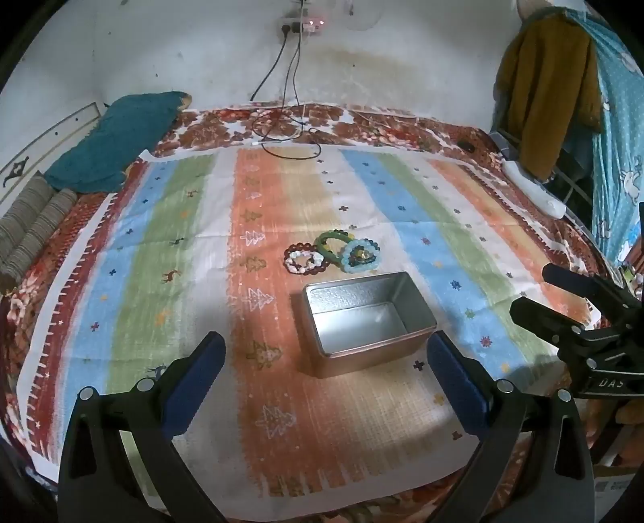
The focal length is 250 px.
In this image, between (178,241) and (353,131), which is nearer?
(178,241)

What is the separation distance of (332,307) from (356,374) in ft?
0.310

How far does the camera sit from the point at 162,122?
0.664 meters

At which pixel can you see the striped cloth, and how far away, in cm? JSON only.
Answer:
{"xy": [161, 225], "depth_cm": 40.9}

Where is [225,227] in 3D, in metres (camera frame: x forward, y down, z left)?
(0.425, -0.071, 0.185)

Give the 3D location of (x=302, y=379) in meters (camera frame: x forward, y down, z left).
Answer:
(0.262, 0.131, 0.027)

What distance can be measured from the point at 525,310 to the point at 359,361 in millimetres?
184

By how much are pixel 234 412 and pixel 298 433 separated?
0.072m

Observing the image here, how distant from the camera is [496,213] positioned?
64.2cm

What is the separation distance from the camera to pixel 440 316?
0.348 m

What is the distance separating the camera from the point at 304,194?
1.750 feet

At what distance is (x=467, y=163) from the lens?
911 millimetres

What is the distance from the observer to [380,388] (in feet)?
0.866

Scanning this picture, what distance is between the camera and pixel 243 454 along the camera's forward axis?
0.616 feet

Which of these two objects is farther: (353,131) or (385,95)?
(385,95)

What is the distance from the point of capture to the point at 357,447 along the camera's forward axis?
208 millimetres

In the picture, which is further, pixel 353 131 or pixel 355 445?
pixel 353 131

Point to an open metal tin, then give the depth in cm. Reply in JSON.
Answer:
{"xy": [368, 318], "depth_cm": 33.2}

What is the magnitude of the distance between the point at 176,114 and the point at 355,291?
102.2 centimetres
